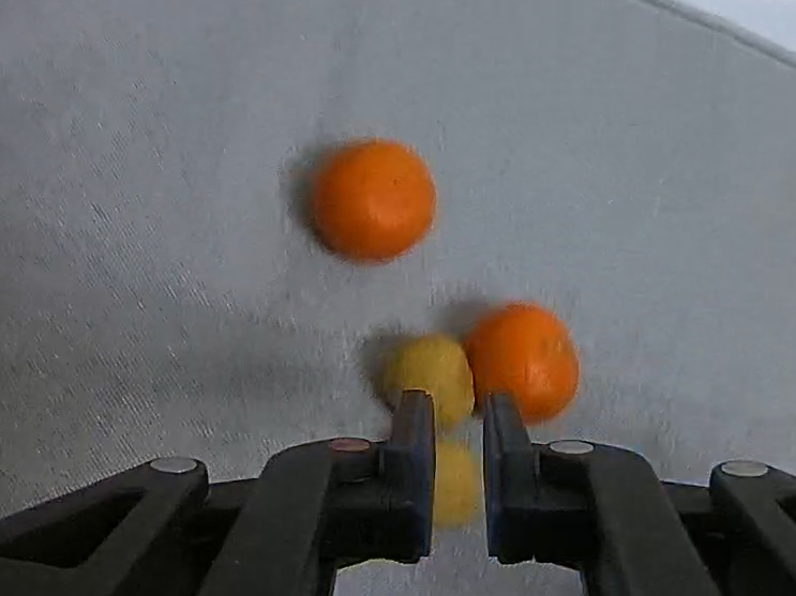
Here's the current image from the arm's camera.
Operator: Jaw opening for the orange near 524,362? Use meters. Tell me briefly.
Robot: That'd be about 0.034 metres.
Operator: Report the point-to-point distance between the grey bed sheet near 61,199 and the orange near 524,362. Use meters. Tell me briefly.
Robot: The distance is about 0.154 metres.
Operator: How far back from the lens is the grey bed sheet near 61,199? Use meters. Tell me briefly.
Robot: Maybe 0.229 metres.
